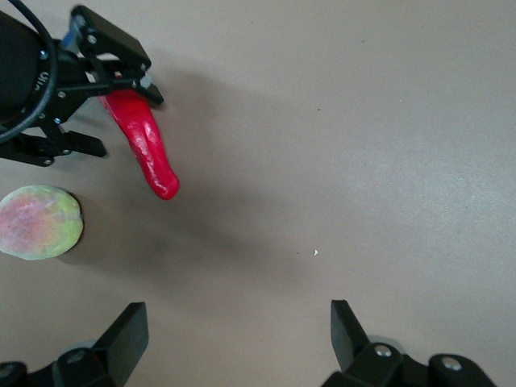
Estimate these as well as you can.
If the pepper seen at (147, 146) were exchanged with the peach-like fruit seen at (39, 222), would the pepper seen at (147, 146) have to travel rightward in the camera's view?
=> no
After a 180-degree roll of the camera about its lens axis, is the pepper seen at (147, 146) pictured to the left or right of the peach-like fruit seen at (39, 222)?
=> left
